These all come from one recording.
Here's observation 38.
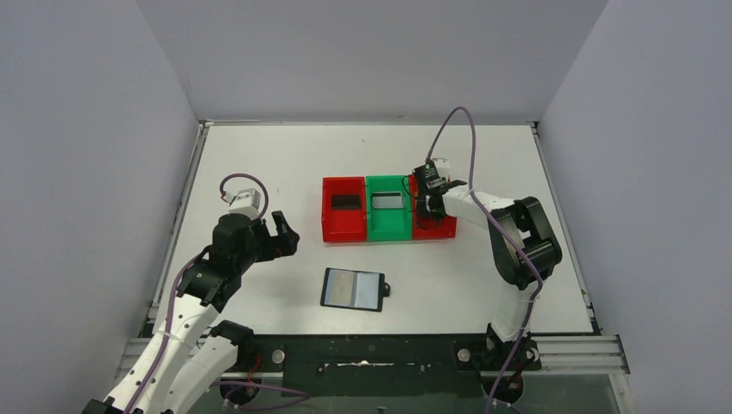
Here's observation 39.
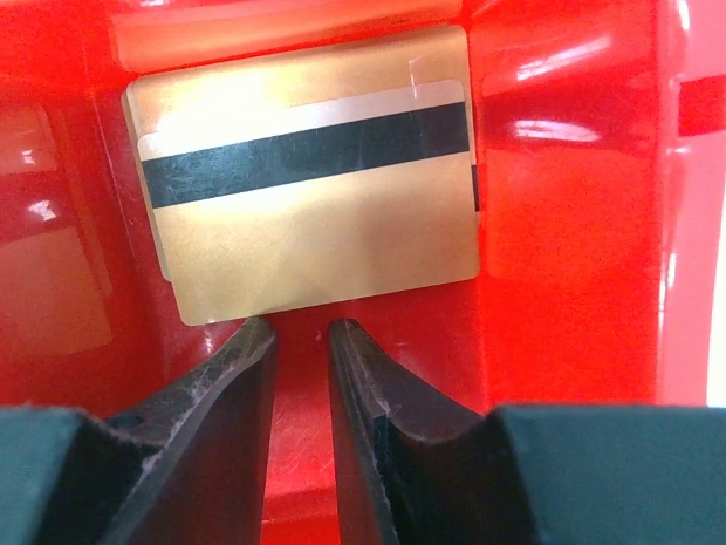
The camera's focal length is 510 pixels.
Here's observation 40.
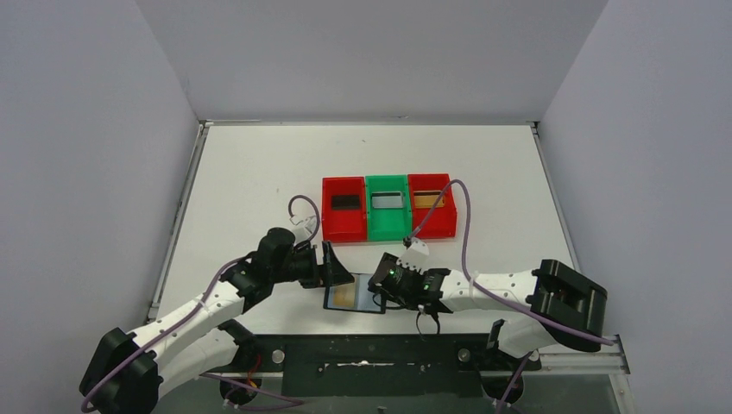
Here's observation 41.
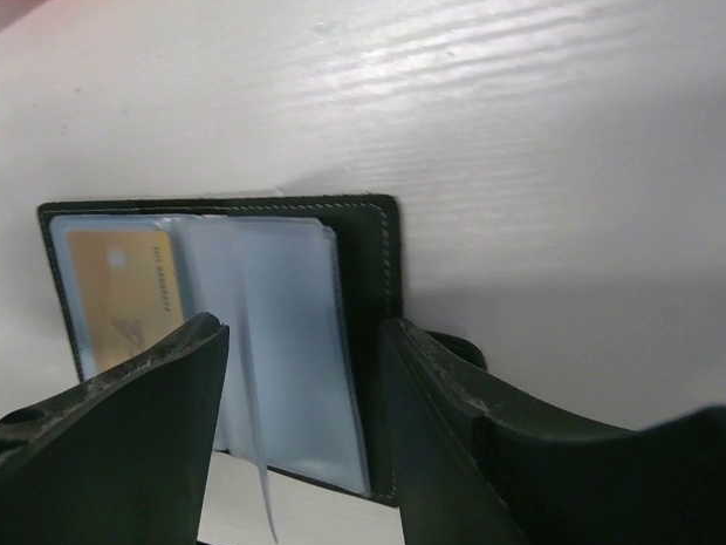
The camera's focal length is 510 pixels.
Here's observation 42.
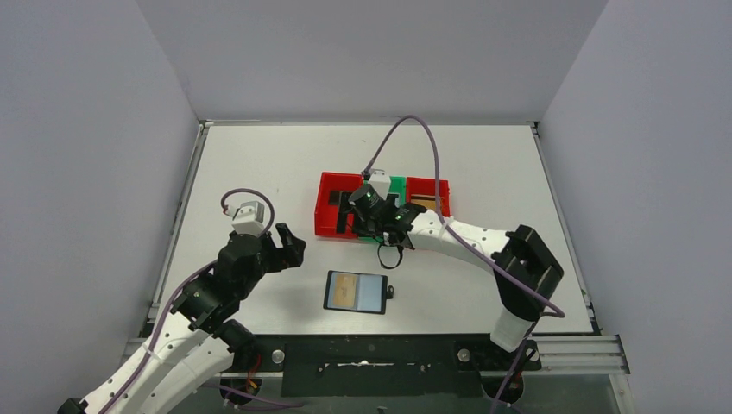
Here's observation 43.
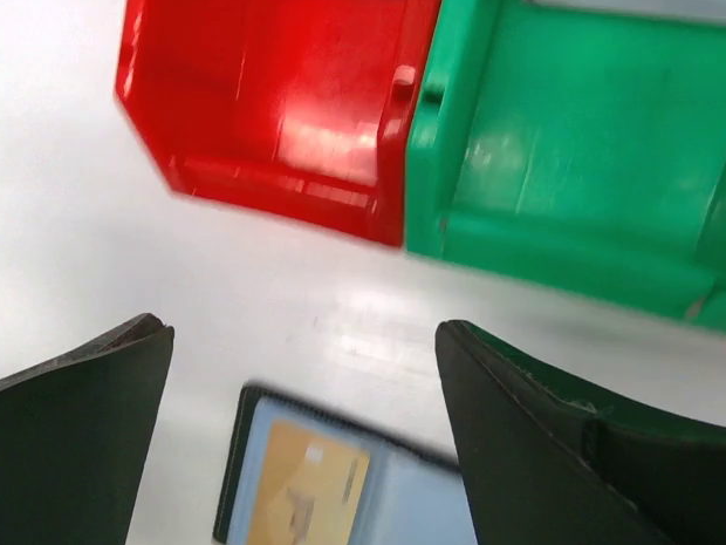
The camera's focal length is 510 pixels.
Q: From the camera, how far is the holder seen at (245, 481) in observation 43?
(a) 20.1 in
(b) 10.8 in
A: (b)
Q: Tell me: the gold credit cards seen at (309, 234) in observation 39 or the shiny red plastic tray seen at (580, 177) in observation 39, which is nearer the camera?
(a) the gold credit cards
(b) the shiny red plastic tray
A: (b)
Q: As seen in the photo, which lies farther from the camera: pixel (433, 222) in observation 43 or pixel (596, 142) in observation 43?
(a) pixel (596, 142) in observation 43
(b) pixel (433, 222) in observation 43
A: (a)
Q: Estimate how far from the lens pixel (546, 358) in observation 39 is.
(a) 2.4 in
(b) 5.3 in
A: (b)
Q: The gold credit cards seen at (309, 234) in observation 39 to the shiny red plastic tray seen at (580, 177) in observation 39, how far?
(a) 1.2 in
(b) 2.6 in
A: (b)
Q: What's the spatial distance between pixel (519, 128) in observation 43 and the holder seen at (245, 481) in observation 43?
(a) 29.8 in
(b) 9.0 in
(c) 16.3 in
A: (b)
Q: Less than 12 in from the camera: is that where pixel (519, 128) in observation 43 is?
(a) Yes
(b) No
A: (a)
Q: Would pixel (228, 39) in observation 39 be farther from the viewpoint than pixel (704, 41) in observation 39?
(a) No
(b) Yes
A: (b)
